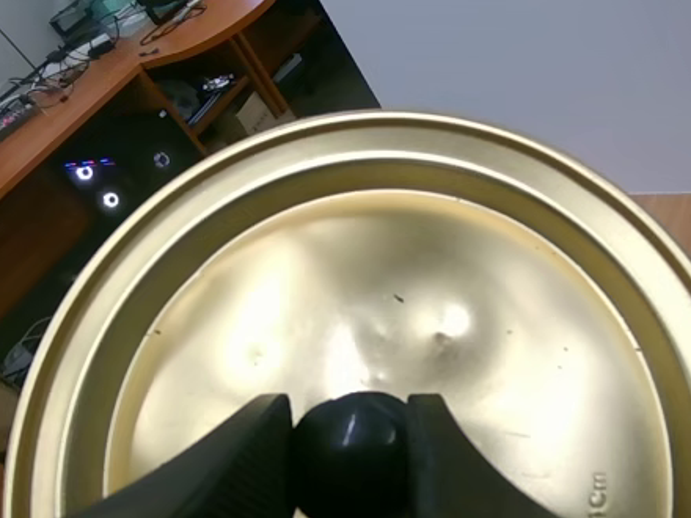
- How far does the camera sit from the lid located at (531,284)?
- 0.14 m.
- Say whether the surface at (189,327) sits closer to the lens than the surface at (7,49) does. Yes or no?
- Yes.
- how much farther is the surface at (19,109) compared to the surface at (285,220)
- 2.14 m.
- camera to the surface at (369,195) distance pls
- 0.15 m.
- For the log: distance between the surface at (7,49) and the lid located at (531,284)?
- 3.03 m.
